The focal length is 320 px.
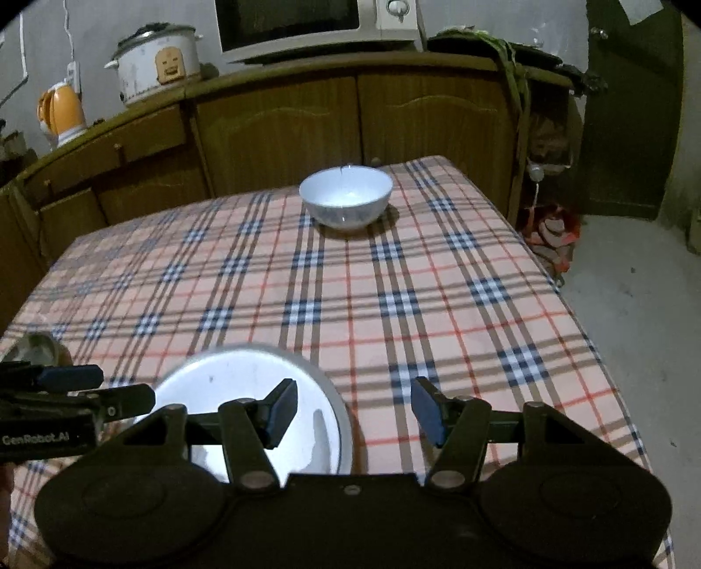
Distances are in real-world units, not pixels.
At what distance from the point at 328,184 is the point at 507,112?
0.48 meters

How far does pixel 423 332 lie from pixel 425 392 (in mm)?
194

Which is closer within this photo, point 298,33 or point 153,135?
point 298,33

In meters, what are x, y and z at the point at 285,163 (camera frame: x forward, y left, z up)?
(0.691, 0.153, 0.327)

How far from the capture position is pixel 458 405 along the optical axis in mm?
96

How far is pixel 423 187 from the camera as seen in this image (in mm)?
542

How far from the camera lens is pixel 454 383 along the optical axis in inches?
10.30

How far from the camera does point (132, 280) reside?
0.42 meters

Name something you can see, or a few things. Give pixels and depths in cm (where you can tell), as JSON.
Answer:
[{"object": "microwave", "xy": [306, 22]}, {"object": "white bowl", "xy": [345, 197], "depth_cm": 48.0}, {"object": "rice cooker", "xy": [153, 61], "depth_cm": 58.4}, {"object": "orange kettle", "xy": [63, 111]}]

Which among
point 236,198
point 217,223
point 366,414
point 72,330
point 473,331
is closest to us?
point 366,414

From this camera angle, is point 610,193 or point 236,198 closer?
point 236,198

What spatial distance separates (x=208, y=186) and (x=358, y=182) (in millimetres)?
464

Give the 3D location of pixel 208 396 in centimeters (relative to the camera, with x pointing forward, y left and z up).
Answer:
(22.9, 11.1, -6.9)

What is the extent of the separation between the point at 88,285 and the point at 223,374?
1.367 feet

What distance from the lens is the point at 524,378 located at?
252mm

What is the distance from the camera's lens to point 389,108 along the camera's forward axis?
608 mm

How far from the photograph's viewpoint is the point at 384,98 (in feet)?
1.95

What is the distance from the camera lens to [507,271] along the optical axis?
352 mm
